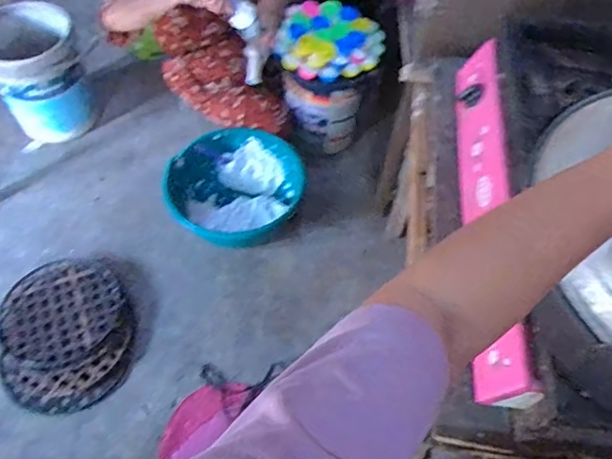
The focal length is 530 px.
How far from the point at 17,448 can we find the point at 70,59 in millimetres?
1148

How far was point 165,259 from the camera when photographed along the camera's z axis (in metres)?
1.650

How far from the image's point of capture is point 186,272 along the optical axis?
64.09 inches

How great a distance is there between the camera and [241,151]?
1.854 m

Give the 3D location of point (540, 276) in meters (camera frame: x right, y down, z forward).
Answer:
(0.151, 0.030, 0.334)

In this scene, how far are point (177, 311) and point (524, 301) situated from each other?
1366 millimetres

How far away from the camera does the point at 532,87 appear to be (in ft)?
3.284

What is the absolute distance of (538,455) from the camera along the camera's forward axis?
71.8 cm

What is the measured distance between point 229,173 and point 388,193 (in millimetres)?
555

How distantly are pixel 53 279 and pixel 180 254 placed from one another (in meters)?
0.372

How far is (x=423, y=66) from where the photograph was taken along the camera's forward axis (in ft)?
3.963

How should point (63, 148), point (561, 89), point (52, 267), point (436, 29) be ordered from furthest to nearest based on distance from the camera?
1. point (63, 148)
2. point (52, 267)
3. point (436, 29)
4. point (561, 89)

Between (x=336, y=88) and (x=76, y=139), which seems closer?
(x=336, y=88)

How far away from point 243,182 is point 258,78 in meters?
0.378

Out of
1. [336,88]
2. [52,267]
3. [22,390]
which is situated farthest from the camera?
[336,88]

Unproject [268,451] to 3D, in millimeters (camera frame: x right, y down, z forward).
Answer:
(-16, 93, 219)

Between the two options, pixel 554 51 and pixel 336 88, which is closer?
pixel 554 51

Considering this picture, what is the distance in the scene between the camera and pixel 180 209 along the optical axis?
6.149ft

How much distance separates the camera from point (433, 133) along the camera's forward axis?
1.076 meters

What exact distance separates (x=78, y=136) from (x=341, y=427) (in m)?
1.958

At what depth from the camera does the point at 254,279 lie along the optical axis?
5.370 ft

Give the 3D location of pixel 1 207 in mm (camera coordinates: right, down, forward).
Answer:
(-988, -71, 1766)

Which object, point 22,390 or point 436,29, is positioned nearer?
point 436,29
